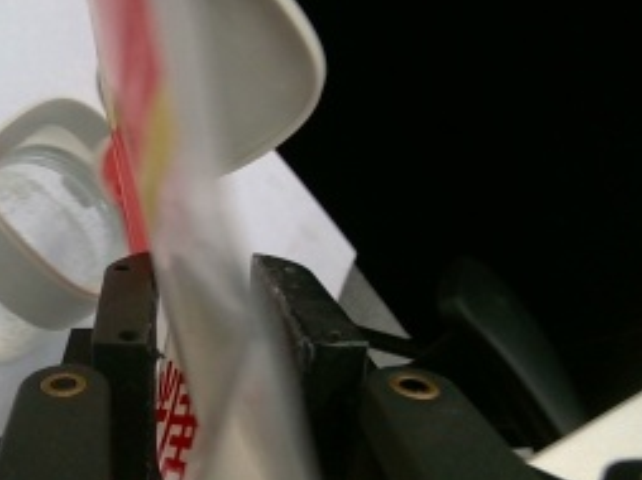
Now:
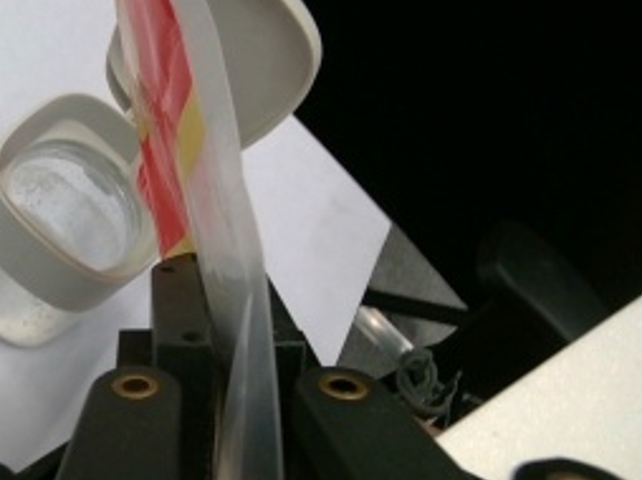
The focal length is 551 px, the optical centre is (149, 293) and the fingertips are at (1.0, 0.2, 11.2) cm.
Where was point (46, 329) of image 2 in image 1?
[16, 346]
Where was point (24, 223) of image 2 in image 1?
[2, 228]
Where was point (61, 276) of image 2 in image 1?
[36, 288]
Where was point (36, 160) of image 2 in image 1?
[16, 165]
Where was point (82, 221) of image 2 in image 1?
[57, 233]
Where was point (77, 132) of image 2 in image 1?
[61, 139]
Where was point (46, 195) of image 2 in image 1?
[21, 204]
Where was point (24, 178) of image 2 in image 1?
out of view
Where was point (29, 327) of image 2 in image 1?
out of view
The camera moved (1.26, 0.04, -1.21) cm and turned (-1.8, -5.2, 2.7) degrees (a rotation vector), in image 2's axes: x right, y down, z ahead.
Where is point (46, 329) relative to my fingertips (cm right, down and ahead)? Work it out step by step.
Match in image 1: (16, 346)
Lens distortion: small
With the camera's turn undone = (16, 346) rotated by (1.8, 5.2, -2.7) degrees = (70, 333)
Shift in x = 70 − 46 = 24 px
Pixels from centre = 70 − 149 = -79 px
Depth = (focal length × move right − pixels from centre × move ahead) ÷ shift = (551 × 1.26 − (-79) × (-1.21)) ÷ 24 = (694.26 − 95.59) ÷ 24 = 598.67 ÷ 24 = 24.9 cm
Right of the camera = (x − centre x) × depth ÷ focal length = (46 − 149) × 24.9 ÷ 551 = -4.7 cm
Down from the camera = (y − centre y) × depth ÷ focal length = (329 − 293) × 24.9 ÷ 551 = 1.6 cm
Offset = (right, down, depth) − fingertips = (-4.7, 1.6, 24.9) − (1.0, 0.2, 11.2) = (-5.7, 1.4, 13.7) cm
Would the fingertips close on that exact spot? no
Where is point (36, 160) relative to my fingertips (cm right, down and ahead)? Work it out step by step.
Match in image 1: (16, 165)
Lens distortion: small
With the camera's turn undone = (16, 165) rotated by (1.8, 5.2, -2.7) degrees = (61, 154)
Shift in x = 61 − 36 = 25 px
Pixels from centre = 61 − 149 = -88 px
Depth = (focal length × move right − pixels from centre × move ahead) ÷ shift = (551 × 1.26 − (-88) × (-1.21)) ÷ 25 = (694.26 − 106.48) ÷ 25 = 587.78 ÷ 25 = 23.5 cm
Right of the camera = (x − centre x) × depth ÷ focal length = (36 − 149) × 23.5 ÷ 551 = -4.8 cm
Down from the camera = (y − centre y) × depth ÷ focal length = (160 − 293) × 23.5 ÷ 551 = -5.7 cm
Offset = (right, down, depth) − fingertips = (-4.8, -5.7, 23.5) − (1.0, 0.2, 11.2) = (-5.8, -5.9, 12.3) cm
Would the fingertips close on that exact spot? no
